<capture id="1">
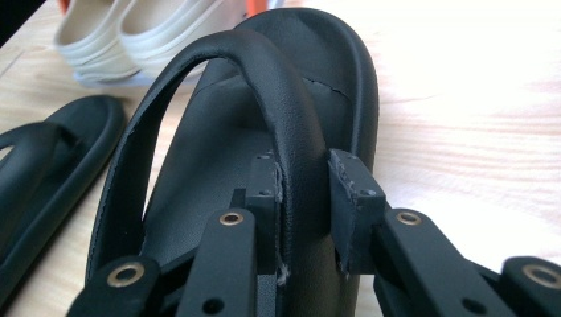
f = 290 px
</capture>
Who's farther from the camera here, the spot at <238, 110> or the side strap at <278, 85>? The spot at <238, 110> lies farther out.
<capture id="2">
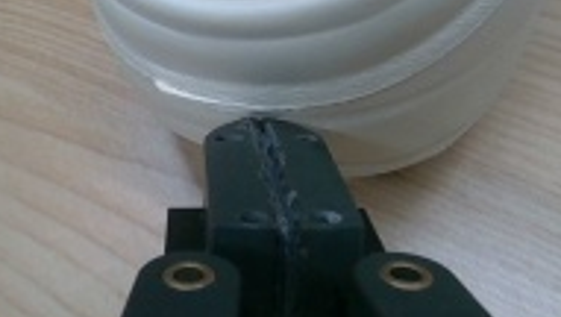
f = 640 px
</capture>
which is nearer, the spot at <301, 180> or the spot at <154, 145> The spot at <301, 180> is in front.
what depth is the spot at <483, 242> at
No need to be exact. Roughly 14 centimetres from the viewpoint.
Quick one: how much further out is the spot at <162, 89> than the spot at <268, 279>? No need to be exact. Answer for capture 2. Close to 2 centimetres.
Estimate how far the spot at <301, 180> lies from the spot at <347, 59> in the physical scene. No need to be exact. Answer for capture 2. Somewhere around 2 centimetres.
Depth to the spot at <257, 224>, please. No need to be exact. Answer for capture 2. It's about 8 centimetres away.
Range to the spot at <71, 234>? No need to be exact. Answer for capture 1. About 23 centimetres from the camera.
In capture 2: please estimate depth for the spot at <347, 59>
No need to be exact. The spot at <347, 59> sits about 9 centimetres away.
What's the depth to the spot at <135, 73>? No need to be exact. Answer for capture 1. I'd say 30 centimetres.
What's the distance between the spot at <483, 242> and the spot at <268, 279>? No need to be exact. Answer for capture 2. Roughly 7 centimetres in a straight line.
